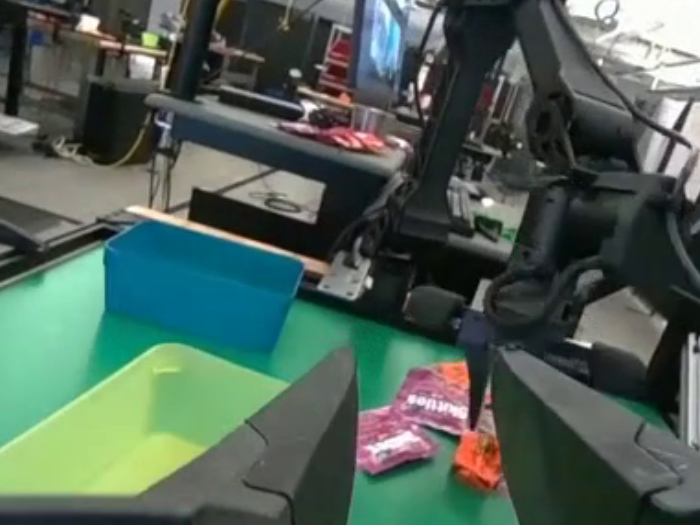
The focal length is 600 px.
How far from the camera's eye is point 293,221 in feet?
5.242

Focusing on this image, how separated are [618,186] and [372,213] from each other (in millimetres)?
415

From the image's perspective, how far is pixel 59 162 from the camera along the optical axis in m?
4.028

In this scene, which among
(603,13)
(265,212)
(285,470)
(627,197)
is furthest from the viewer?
(603,13)

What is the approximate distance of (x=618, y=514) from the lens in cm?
6.1

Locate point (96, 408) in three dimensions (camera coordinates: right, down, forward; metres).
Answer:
(-0.148, 0.085, 0.351)

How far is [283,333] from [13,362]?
10.05 inches

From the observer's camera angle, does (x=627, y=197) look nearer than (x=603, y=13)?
Yes

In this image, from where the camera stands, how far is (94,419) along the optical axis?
0.352 m

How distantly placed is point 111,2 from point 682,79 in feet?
13.888

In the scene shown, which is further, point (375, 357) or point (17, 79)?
point (17, 79)

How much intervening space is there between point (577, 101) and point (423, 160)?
26.8cm

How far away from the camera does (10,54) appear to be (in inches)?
160.81

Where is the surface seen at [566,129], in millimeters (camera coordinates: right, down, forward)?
(161, -99, 436)

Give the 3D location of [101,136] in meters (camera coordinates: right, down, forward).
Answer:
(-1.727, -0.879, 4.213)

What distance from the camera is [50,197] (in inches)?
133.47

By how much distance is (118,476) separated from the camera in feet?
1.230

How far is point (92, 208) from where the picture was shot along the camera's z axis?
3.412 meters

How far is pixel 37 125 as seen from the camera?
423.0 centimetres

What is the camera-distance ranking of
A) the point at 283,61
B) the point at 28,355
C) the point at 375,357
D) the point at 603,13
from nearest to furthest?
the point at 28,355 < the point at 375,357 < the point at 603,13 < the point at 283,61

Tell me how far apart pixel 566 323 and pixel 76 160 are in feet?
14.295

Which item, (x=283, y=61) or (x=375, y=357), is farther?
(x=283, y=61)

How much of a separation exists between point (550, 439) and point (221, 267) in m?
0.622
